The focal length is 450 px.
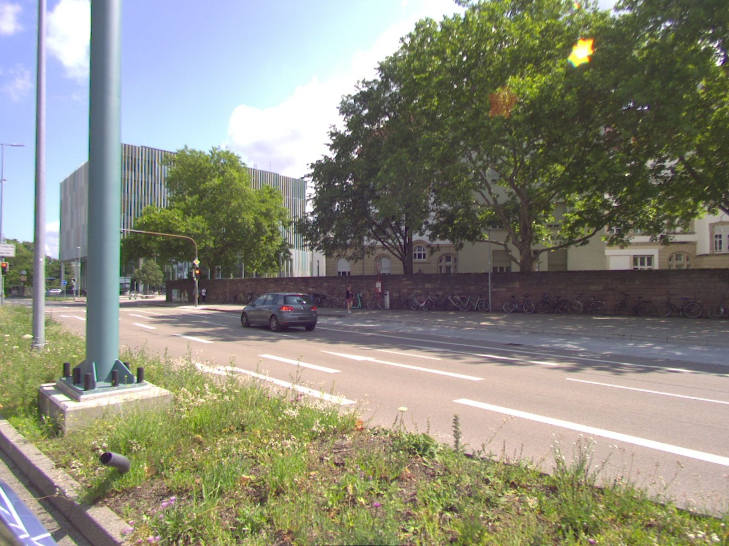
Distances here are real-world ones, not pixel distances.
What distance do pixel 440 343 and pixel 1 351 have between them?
1099 centimetres

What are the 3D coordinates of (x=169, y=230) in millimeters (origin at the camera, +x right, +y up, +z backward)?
(-17363, 3637, -40408)

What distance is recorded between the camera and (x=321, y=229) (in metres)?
29.7

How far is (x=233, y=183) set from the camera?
4279 cm

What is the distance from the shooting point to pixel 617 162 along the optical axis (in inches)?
642

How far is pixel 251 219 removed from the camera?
43.3m

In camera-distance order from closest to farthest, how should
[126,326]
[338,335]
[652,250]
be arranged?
[338,335]
[126,326]
[652,250]

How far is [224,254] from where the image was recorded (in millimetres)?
50594

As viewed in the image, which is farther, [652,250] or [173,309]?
[652,250]

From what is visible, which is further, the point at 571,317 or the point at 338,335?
the point at 571,317

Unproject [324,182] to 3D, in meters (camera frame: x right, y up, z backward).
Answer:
(-2.39, 5.29, -27.15)

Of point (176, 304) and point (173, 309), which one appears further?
point (176, 304)

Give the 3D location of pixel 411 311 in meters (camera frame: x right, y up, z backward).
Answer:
(2.92, -2.37, -28.35)

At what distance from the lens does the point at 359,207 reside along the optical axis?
84.5ft

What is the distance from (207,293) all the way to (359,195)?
2294 cm

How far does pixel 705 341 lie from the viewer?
13.0 m

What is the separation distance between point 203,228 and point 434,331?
28.7 meters

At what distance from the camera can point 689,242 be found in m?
45.5

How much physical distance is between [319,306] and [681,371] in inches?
445

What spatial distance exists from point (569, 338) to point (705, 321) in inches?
326

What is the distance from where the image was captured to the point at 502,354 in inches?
464

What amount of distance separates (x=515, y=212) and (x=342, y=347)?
875 inches

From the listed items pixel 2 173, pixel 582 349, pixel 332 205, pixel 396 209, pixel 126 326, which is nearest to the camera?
pixel 582 349
